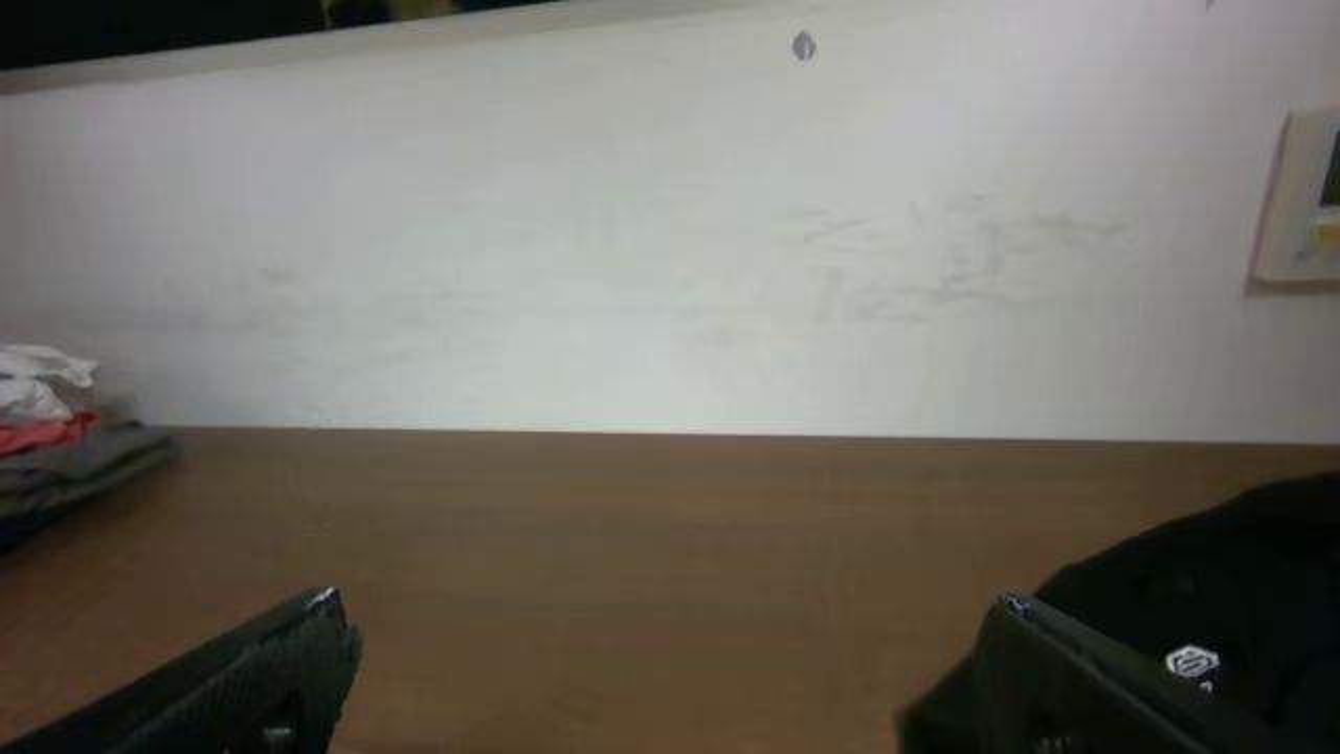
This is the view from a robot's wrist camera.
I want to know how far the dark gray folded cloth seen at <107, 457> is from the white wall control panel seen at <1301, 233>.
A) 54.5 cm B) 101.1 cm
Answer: B
